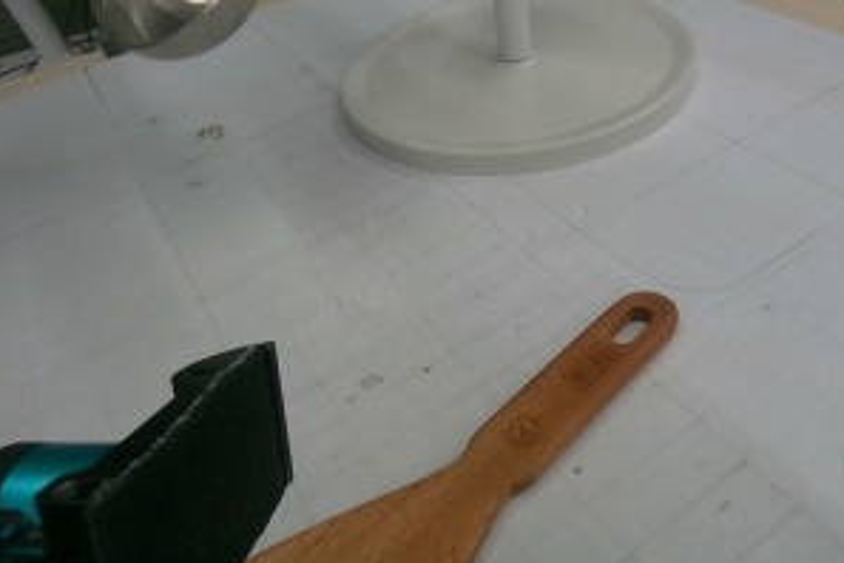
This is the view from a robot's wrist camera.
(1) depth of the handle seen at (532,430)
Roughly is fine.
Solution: roughly 20 centimetres
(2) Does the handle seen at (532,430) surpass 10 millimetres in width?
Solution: yes
